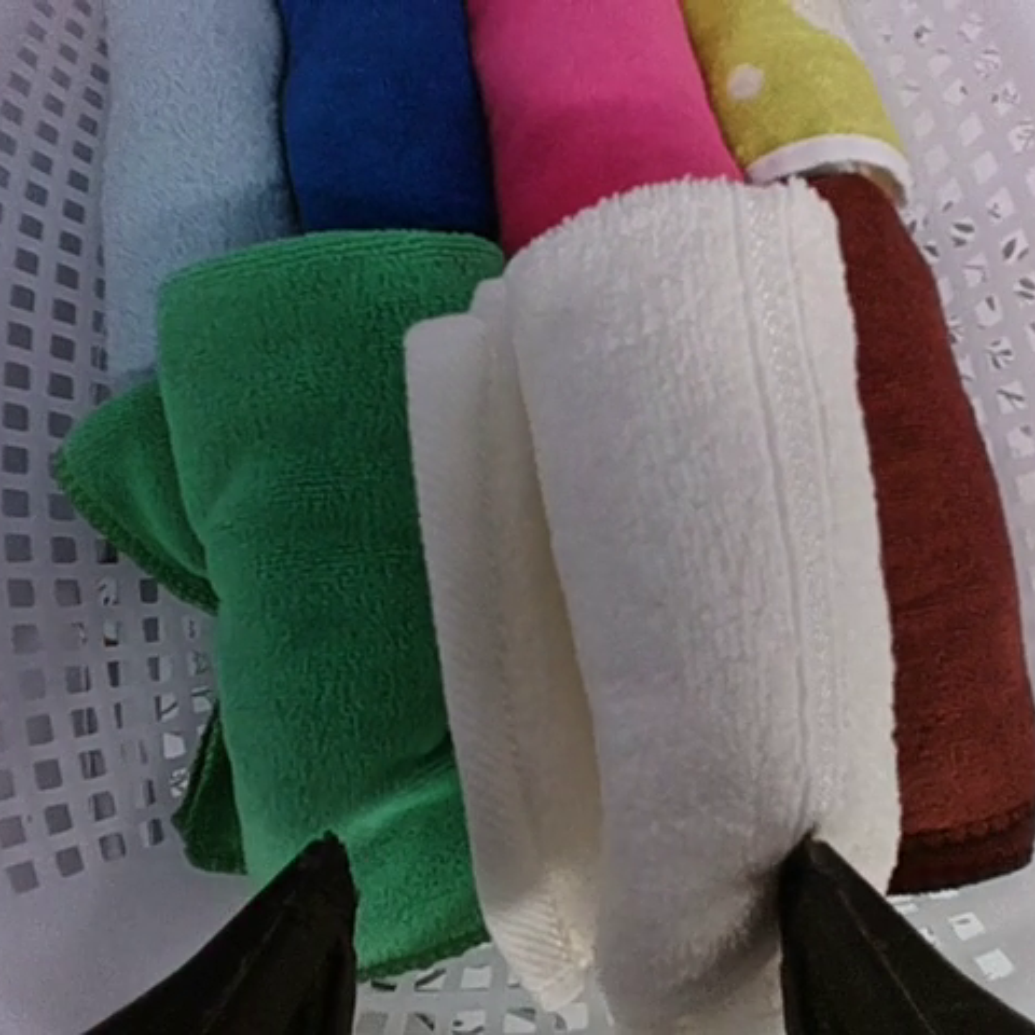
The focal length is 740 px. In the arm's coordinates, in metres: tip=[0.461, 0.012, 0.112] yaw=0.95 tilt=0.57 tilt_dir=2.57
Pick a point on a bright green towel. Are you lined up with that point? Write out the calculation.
Bright green towel: pixel (281, 335)
Where the gripper would land: (570, 863)
Error right in the picture ~ -0.050 m
Error up in the picture ~ 0.084 m
Picture right, in the arm's axes = (cos(yaw), sin(yaw)) = (cos(0.95), sin(0.95)) = (0.582, 0.813)
Picture up, in the arm's axes = (-sin(yaw), cos(yaw)) = (-0.813, 0.582)
Move = error right * picture right + error up * picture up = -0.050 * (0.582, 0.813) + 0.084 * (-0.813, 0.582) = (-0.097, 0.008) m
Target = tip + move = (0.461, 0.012) + (-0.097, 0.008) = (0.364, 0.020) m
Distance to move = sqrt((-0.097)**2 + 0.008**2) = 0.097 m
Lined up (within 0.02 m)? 0.097 >= 0.02, so no
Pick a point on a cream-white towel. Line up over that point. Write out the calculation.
Cream-white towel: pixel (684, 324)
Where the gripper would land: (570, 863)
Error right in the picture ~ 0.015 m
Error up in the picture ~ 0.071 m
Picture right, in the arm's axes = (cos(yaw), sin(yaw)) = (cos(0.95), sin(0.95)) = (0.582, 0.813)
Picture up, in the arm's axes = (-sin(yaw), cos(yaw)) = (-0.813, 0.582)
Move = error right * picture right + error up * picture up = 0.015 * (0.582, 0.813) + 0.071 * (-0.813, 0.582) = (-0.049, 0.054) m
Target = tip + move = (0.461, 0.012) + (-0.049, 0.054) = (0.412, 0.066) m
Distance to move = sqrt((-0.049)**2 + 0.054**2) = 0.073 m
Lined up already (within 0.02 m)? 0.073 >= 0.02, so no
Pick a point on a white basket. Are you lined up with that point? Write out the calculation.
White basket: pixel (46, 673)
Where the gripper would land: (570, 863)
Error right in the picture ~ -0.137 m
Error up in the picture ~ 0.016 m
Picture right, in the arm's axes = (cos(yaw), sin(yaw)) = (cos(0.95), sin(0.95)) = (0.582, 0.813)
Picture up, in the arm's axes = (-sin(yaw), cos(yaw)) = (-0.813, 0.582)
Move = error right * picture right + error up * picture up = -0.137 * (0.582, 0.813) + 0.016 * (-0.813, 0.582) = (-0.093, -0.102) m
Target = tip + move = (0.461, 0.012) + (-0.093, -0.102) = (0.368, -0.090) m
Distance to move = sqrt((-0.093)**2 + (-0.102)**2) = 0.138 m
Lined up (within 0.02 m)? 0.138 >= 0.02, so no
